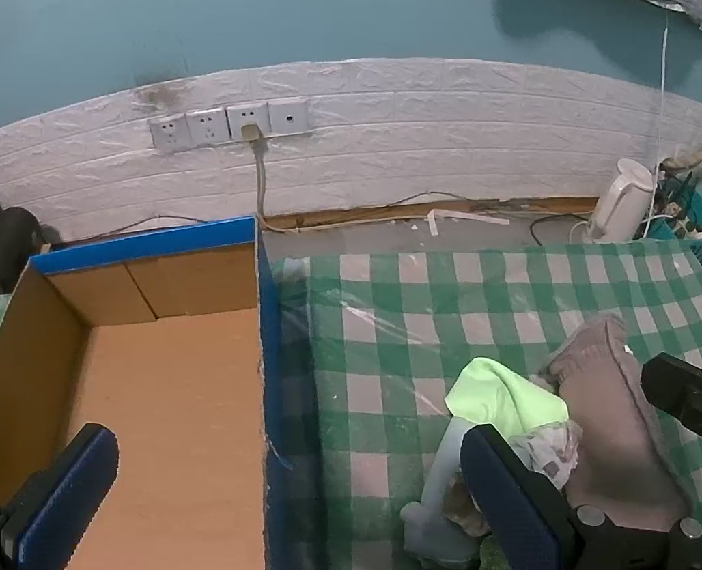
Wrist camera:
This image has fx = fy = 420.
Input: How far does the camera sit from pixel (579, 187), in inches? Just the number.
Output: 41
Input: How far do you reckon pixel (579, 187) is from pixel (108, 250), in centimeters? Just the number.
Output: 116
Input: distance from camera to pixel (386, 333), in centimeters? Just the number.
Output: 38
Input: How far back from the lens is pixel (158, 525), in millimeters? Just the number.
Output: 263
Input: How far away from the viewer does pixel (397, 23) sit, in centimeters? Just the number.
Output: 69
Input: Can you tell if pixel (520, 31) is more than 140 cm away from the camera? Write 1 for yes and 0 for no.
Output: 0
